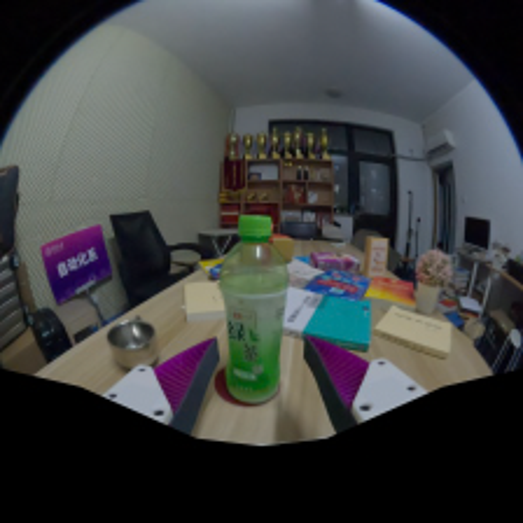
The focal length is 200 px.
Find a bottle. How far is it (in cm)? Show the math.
Location: (255, 309)
Opposite edges: (225, 309), (283, 309)
Apparent span = 283 − 225 = 58 px
Real span ≈ 4.8 cm
Distance = focal length × real span ÷ apparent span = 200 × 4.8 ÷ 58 = 16.6 cm
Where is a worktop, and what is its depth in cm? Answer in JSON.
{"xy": [183, 337], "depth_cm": 32.6}
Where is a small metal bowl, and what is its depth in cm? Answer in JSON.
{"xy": [131, 342], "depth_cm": 24.7}
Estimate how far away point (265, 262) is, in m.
0.155
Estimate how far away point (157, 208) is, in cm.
184.0
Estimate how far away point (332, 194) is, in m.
2.860
